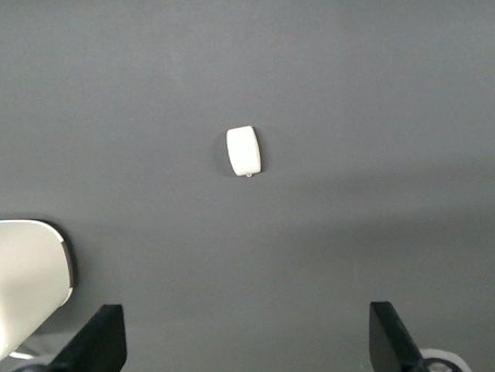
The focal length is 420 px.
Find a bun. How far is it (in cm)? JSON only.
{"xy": [243, 150], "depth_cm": 54.5}
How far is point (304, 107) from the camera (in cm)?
55.4
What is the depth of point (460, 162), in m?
0.567
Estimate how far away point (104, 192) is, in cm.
57.7
